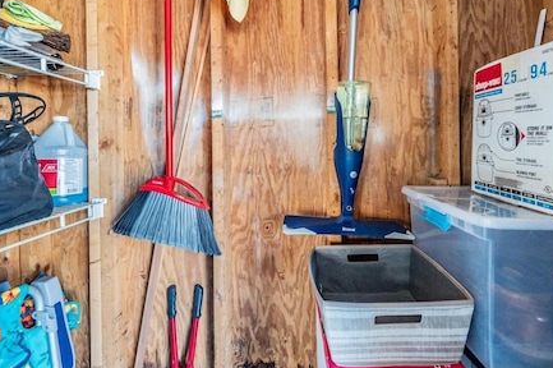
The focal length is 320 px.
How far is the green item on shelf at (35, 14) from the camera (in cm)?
77.7
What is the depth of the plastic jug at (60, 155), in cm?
88.6
